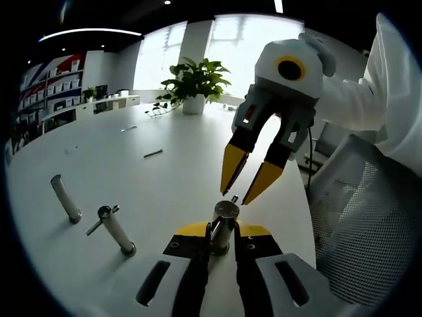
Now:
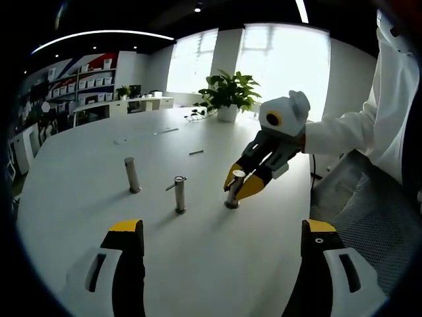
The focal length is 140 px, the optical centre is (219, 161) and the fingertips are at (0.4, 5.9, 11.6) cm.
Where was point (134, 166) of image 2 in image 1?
[62, 187]
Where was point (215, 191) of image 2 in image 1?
[178, 210]
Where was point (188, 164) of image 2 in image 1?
[141, 170]
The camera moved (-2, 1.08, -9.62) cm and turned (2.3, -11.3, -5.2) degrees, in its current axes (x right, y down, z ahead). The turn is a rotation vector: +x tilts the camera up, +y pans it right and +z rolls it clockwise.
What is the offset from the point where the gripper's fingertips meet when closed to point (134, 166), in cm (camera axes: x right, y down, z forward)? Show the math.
In image 1: (62, 187)
Lens distortion: too large to triangulate
Depth by eye: about 20.8 cm
Right of the camera: about -14.7 cm
Down from the camera: about 0.9 cm
From the fingertips = (right, down, depth) - fingertips = (-14.7, 0.9, 20.8) - (0.4, 5.9, 11.6) = (-15.1, -5.0, 9.2) cm
Would the fingertips close on that exact spot? no
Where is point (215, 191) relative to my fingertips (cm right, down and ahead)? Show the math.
In image 1: (178, 210)
Lens distortion: too large to triangulate
Depth by eye: about 27.3 cm
Right of the camera = (x - centre x) * depth / focal length = (215 - 219) * 27.3 / 140 = -0.8 cm
Down from the camera = (y - centre y) * depth / focal length = (191 - 161) * 27.3 / 140 = 5.8 cm
From the fingertips = (right, down, depth) - fingertips = (-0.8, 5.8, 27.3) - (0.4, 5.9, 11.6) = (-1.2, -0.1, 15.7) cm
Would the fingertips close on that exact spot? no
